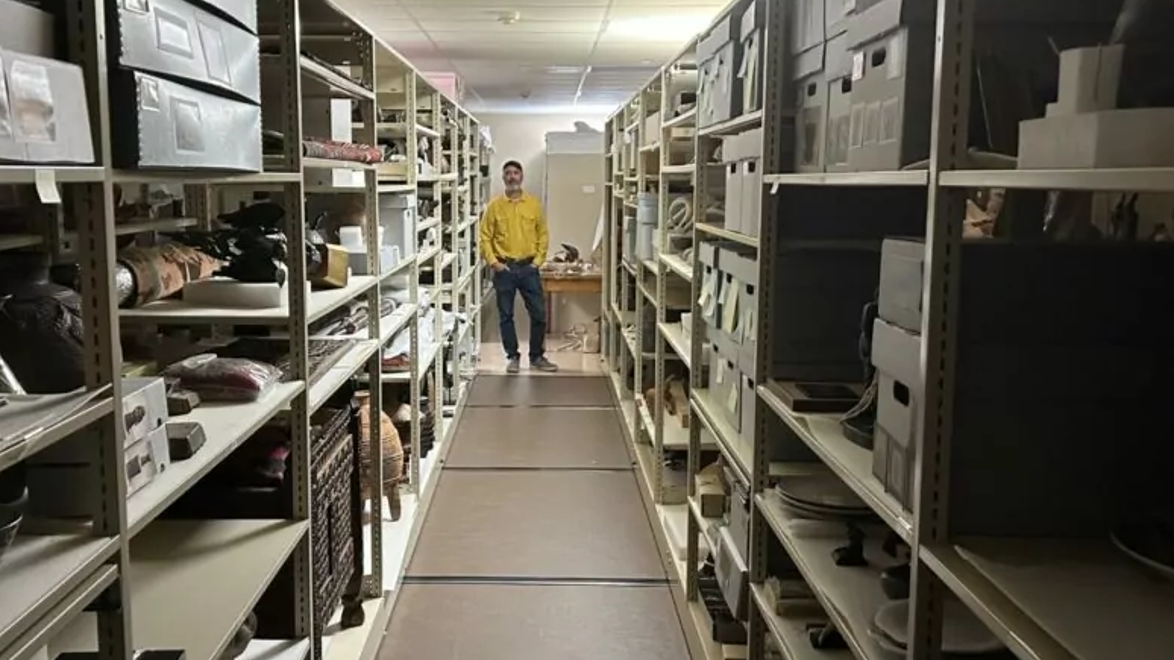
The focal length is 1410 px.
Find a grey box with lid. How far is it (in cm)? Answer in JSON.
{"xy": [1071, 384], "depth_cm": 213.0}
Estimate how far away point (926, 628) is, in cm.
216.1
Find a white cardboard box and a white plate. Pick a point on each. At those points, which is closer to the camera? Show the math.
White cardboard box: at (1109, 140), depth ≈ 169.7 cm
White plate: at (951, 628), depth ≈ 250.4 cm
Depths: 169.7 < 250.4
Answer: white cardboard box
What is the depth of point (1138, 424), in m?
2.136
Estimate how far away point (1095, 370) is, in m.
2.131
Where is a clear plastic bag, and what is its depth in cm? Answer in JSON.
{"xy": [223, 377], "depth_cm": 310.7}
